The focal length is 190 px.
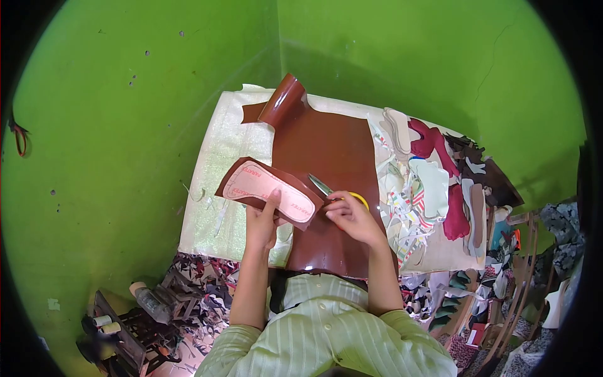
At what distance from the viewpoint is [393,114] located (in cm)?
61.9

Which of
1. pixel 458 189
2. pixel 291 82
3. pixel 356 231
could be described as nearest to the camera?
pixel 356 231

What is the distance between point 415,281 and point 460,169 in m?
0.813

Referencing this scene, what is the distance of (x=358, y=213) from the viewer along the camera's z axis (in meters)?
0.357

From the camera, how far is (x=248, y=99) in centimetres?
65.4

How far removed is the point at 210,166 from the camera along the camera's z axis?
1.916ft

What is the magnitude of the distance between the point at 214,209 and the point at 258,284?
1.026ft

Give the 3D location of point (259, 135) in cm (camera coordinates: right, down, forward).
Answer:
(-12.3, -18.3, 63.1)

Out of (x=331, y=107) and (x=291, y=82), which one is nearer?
(x=291, y=82)

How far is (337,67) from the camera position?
951 millimetres

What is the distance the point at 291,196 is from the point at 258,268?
147mm

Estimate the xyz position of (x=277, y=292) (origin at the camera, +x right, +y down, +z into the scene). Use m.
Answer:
(-0.044, 0.239, 0.403)

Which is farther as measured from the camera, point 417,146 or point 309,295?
point 417,146

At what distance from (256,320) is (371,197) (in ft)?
1.483

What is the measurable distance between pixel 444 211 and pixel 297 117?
58.8cm

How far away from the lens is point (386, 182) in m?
0.582

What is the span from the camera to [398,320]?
27.0 centimetres

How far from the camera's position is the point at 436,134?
25.08 inches

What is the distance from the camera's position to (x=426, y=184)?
0.556 meters

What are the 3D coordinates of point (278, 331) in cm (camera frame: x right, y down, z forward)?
(-2.7, 20.9, 22.7)

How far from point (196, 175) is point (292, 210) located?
392mm

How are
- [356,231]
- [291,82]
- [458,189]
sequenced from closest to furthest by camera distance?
[356,231]
[291,82]
[458,189]
